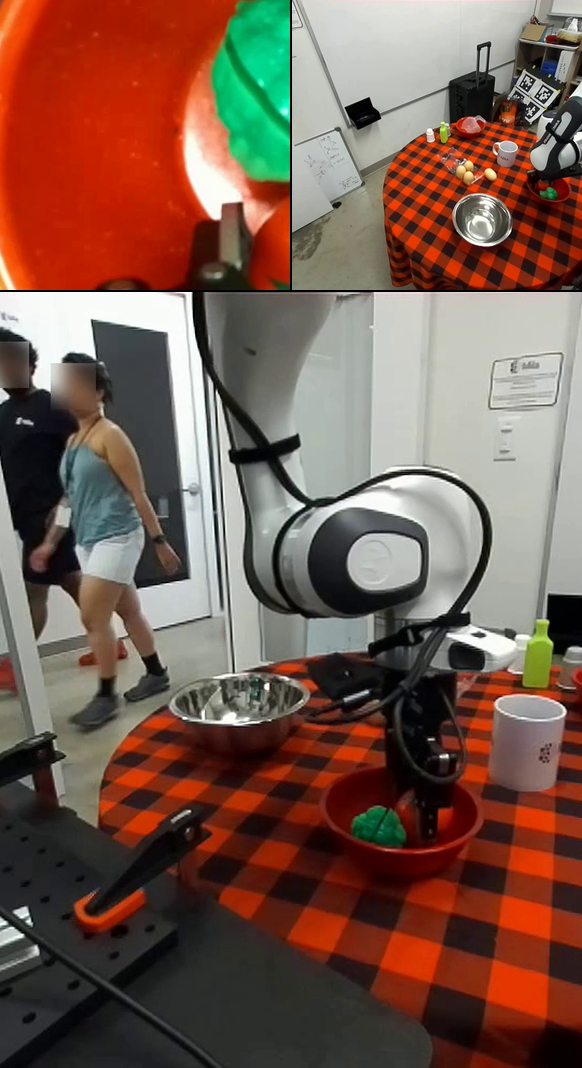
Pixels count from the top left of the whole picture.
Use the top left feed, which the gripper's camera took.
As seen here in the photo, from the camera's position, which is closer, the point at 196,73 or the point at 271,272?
the point at 271,272

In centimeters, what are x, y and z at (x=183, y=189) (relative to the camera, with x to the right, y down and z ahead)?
(1.4, 1.5, 20.3)

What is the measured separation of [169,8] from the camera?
17.7 cm

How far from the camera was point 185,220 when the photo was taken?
0.202 m

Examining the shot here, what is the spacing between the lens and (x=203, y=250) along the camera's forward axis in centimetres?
14.0

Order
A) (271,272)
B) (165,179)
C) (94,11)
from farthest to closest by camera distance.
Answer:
1. (165,179)
2. (94,11)
3. (271,272)

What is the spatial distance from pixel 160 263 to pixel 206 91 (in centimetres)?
5.9

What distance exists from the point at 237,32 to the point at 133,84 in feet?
0.156

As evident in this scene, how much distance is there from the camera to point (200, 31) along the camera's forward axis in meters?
0.185

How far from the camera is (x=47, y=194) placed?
18.3cm

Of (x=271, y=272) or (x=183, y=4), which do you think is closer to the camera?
(x=271, y=272)

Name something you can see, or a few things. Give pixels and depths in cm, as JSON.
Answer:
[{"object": "red bowl", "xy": [71, 107], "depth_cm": 18.2}]

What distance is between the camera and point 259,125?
0.480 ft

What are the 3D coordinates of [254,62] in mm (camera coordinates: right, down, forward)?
(28, -21, 145)

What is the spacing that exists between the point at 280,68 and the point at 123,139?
6.8 centimetres

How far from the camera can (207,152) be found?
0.199 m

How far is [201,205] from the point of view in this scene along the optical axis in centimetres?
20.4
